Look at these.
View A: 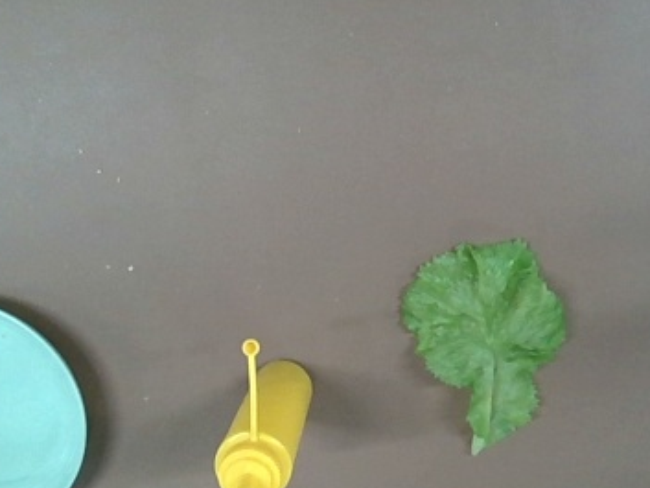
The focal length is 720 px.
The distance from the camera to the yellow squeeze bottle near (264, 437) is 28.8 cm.
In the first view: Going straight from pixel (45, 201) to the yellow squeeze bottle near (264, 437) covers 34.7 cm.
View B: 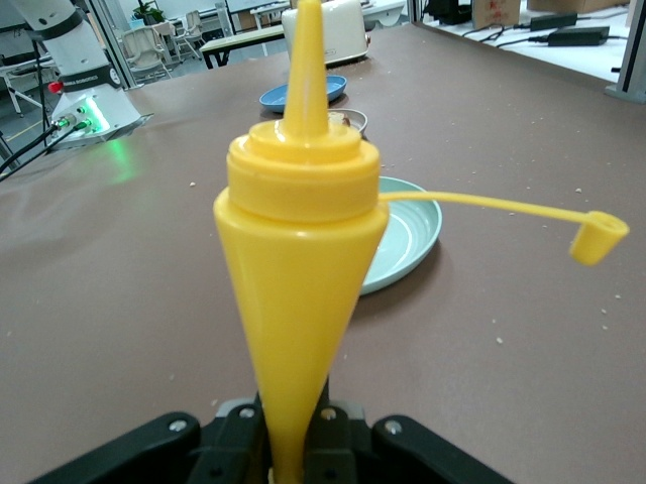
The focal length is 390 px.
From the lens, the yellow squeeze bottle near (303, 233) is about 7.7 cm away.
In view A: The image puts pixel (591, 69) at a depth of 50.8 cm.
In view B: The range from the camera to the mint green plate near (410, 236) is 37.1 cm.
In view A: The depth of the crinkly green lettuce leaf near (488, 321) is 53.6 cm.
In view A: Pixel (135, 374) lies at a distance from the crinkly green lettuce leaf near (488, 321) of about 28.3 cm.
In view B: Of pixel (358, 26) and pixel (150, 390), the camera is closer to pixel (150, 390).
